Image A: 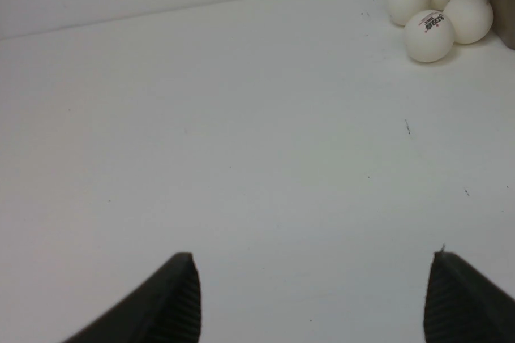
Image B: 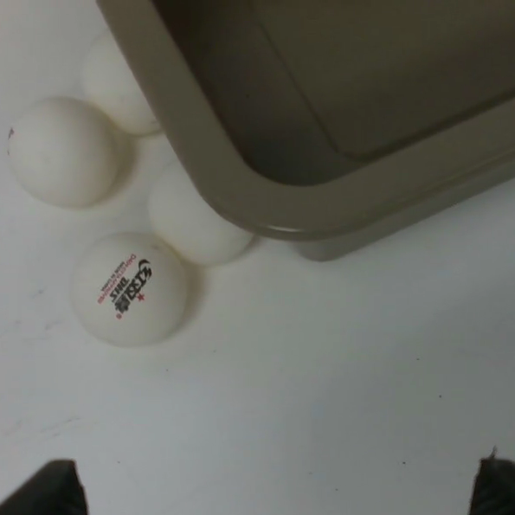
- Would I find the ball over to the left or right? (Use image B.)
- Left.
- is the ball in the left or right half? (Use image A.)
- Right.
